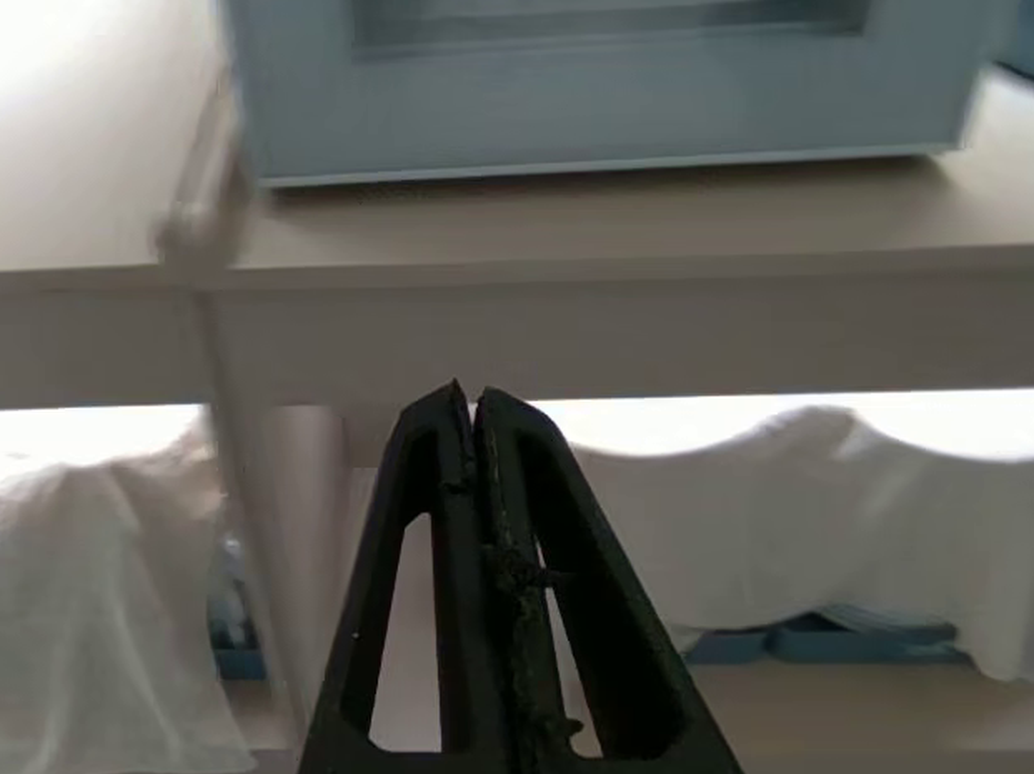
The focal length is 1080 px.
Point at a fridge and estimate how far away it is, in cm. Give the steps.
Pixel: (610, 30)
Opposite edges: (232, 34), (998, 34)
Apparent span = 998 − 232 = 766 px
Real span ≈ 38.4 cm
Depth = focal length × real span / apparent span = 1080 × 38.4 / 766 = 54.1 cm
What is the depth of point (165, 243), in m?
0.570
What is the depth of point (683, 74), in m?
0.556
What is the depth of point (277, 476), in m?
0.740
